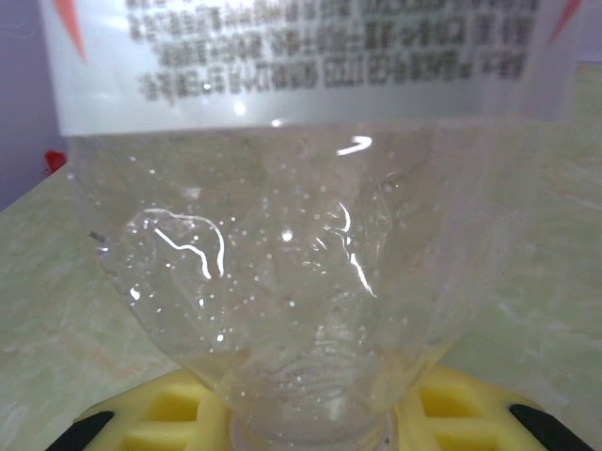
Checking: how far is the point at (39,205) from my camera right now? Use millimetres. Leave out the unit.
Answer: 527
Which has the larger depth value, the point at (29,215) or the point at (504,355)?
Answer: point at (29,215)
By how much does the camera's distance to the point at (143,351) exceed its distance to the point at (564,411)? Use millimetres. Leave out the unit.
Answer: 100
